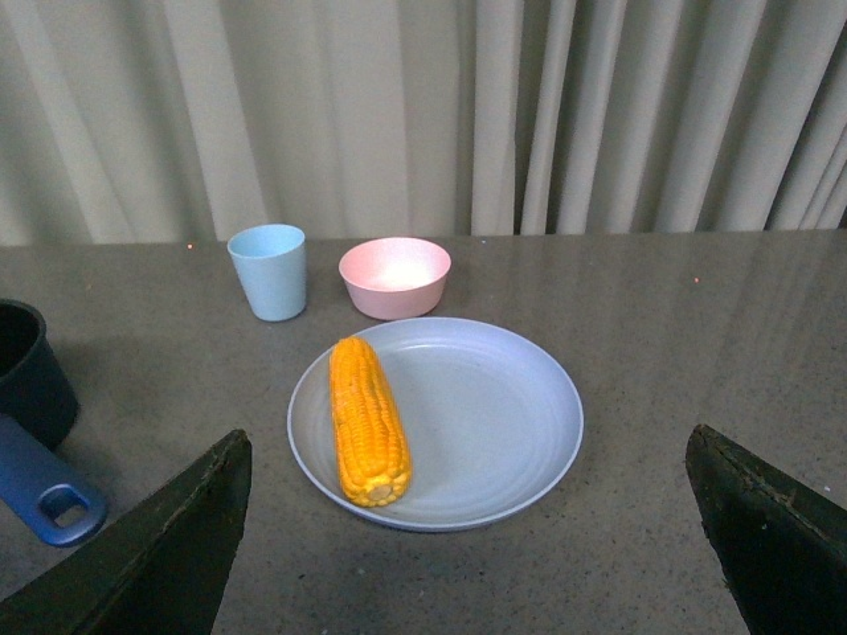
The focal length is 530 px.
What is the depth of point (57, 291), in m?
0.600
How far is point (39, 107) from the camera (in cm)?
62.1
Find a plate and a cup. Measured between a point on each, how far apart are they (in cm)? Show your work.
Plate: pixel (490, 412), depth ≈ 42.3 cm
Cup: pixel (267, 271), depth ≈ 50.4 cm
Offset in the image plane ≈ 23.6 cm
Depth offset = 50.4 − 42.3 = 8.1 cm
Distance = √(offset in the image plane² + depth offset²) = √(23.6² + 8.1²) = 25.0 cm
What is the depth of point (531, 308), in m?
0.559
